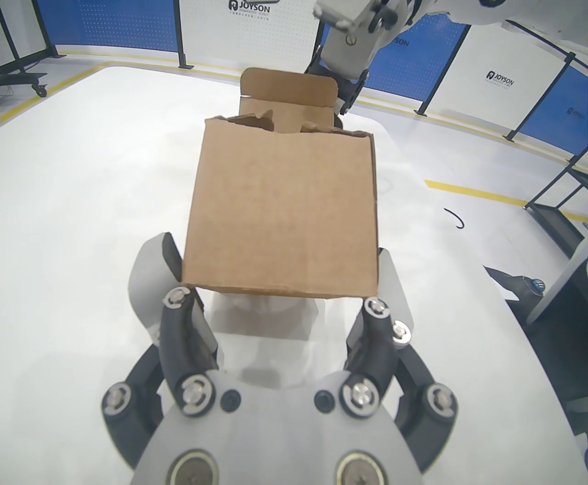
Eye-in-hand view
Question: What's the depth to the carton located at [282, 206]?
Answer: 9.8 cm

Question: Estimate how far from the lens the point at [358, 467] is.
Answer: 4.5 cm

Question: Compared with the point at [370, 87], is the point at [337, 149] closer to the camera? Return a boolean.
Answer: true

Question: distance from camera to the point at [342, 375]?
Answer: 6.2 cm

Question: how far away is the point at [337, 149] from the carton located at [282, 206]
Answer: 4.0 cm

